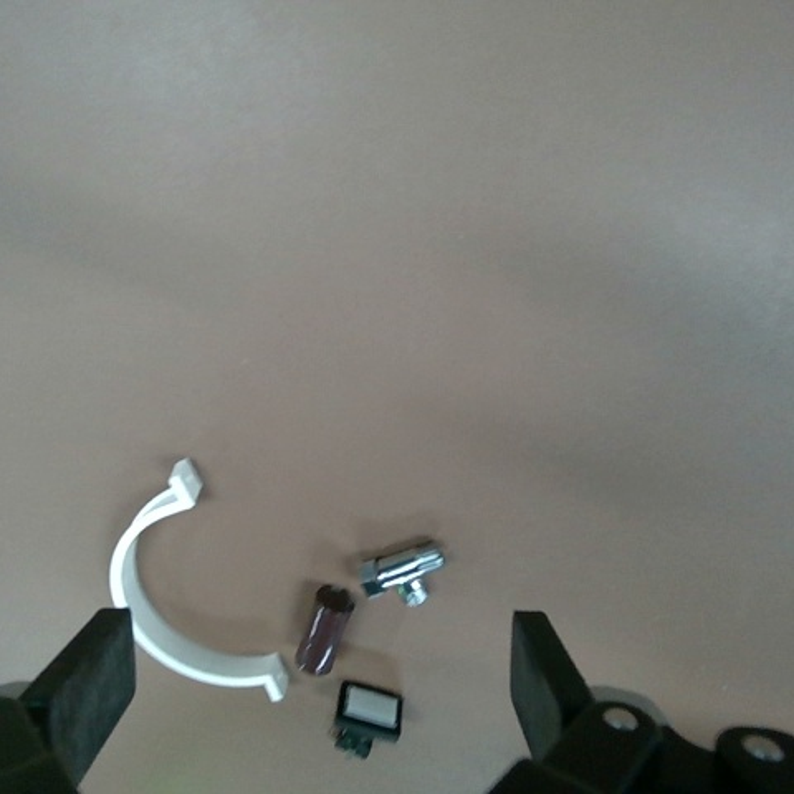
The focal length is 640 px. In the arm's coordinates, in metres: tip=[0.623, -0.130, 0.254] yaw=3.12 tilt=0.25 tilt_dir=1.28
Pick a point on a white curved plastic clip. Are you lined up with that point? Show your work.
White curved plastic clip: pixel (182, 654)
Spot straight below the gripper: (373, 370)
Gap right in the picture ≈ -0.148 m
Gap up in the picture ≈ -0.224 m
Picture right, in the arm's axes = (cos(yaw), sin(yaw)) = (cos(3.12), sin(3.12)) = (-1.000, 0.022)
Picture up, in the arm's axes = (-sin(yaw), cos(yaw)) = (-0.022, -1.000)
Move = gap right × picture right + gap up × picture up = -0.148 × (-1.000, 0.022) + (-0.224) × (-0.022, -1.000) = (0.153, 0.221) m
New position = tip + move = (0.623, -0.130) + (0.153, 0.221) = (0.776, 0.091) m
Length of the move = √(0.153² + 0.221²) = 0.269 m
Lined up (within 0.02 m)? 0.269 ≥ 0.02, so no
